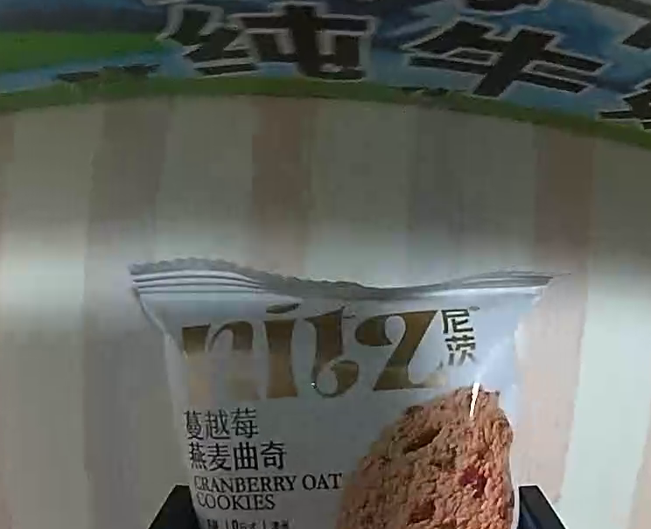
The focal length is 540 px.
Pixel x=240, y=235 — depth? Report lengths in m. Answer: Pixel x=240, y=235 sits about 0.108 m away.
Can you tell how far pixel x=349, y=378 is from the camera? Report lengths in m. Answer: That's 0.091 m.
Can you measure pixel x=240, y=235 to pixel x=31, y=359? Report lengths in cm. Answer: Around 5.6 cm.
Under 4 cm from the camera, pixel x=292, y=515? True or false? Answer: False
